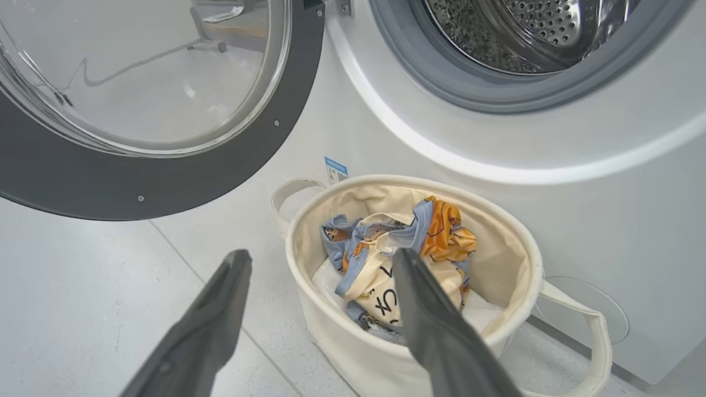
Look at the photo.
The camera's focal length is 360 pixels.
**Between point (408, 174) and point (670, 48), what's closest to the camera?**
Point (670, 48)

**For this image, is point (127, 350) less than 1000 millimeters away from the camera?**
Yes

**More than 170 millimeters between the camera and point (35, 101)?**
Yes

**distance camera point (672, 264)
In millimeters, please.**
354 millimeters

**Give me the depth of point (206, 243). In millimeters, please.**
799 millimeters

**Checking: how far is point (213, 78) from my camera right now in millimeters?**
430 millimeters

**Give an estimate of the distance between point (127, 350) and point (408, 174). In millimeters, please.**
588 millimeters

